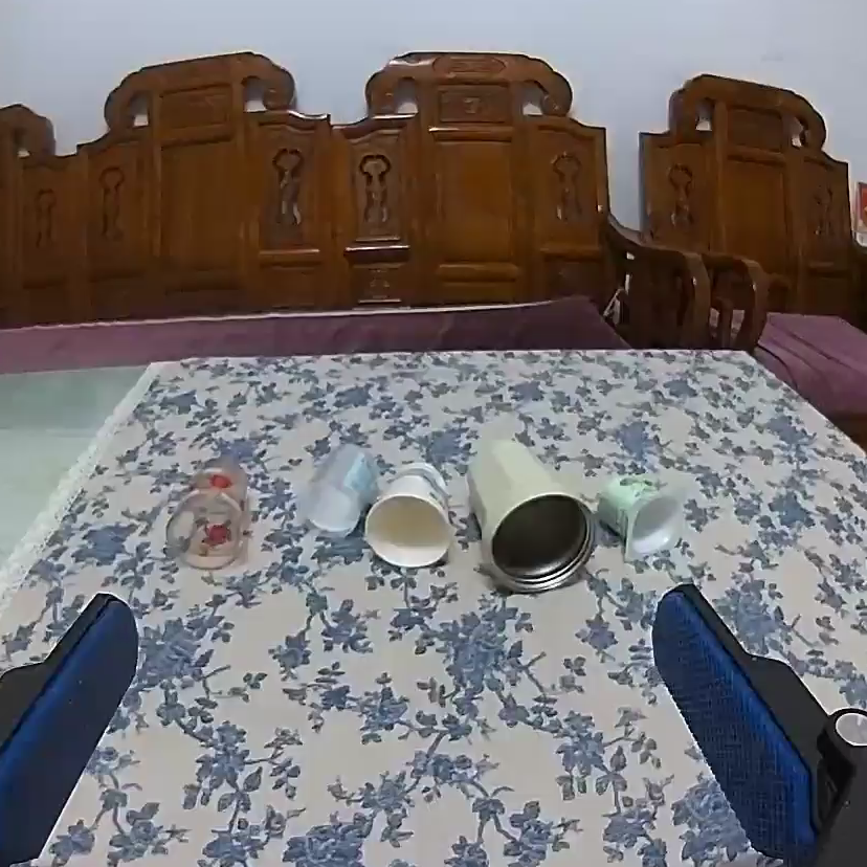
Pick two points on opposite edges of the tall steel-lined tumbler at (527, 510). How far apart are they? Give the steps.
True size ≈ 8.6 cm
Edge pixels: (482, 559), (557, 479)
Apparent size = √((557 − 482)² + (559 − 479)²) = 110 px
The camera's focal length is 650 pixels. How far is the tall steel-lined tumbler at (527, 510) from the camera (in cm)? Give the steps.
Distance = focal length × true size ÷ apparent size = 650 × 8.6 ÷ 110 = 50.8 cm
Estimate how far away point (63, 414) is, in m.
0.83
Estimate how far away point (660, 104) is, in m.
1.49
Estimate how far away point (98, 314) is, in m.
1.61
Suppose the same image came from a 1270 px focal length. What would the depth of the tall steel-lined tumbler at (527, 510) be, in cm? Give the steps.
Distance = focal length × true size ÷ apparent size = 1270 × 8.6 ÷ 110 = 99.3 cm
